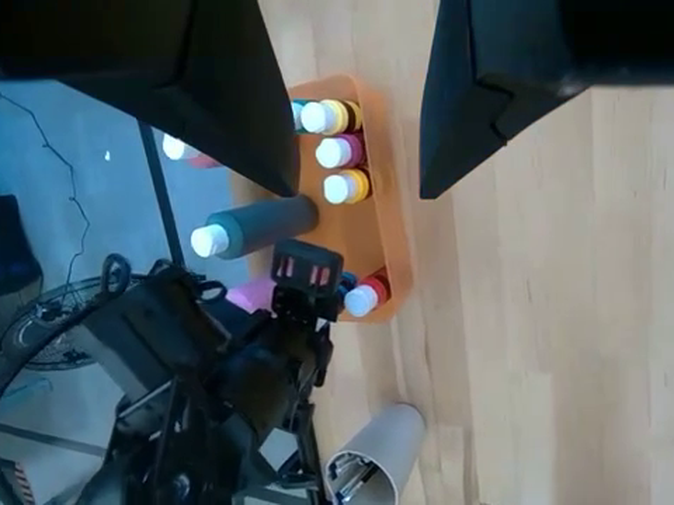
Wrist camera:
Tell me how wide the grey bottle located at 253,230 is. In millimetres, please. 48 mm
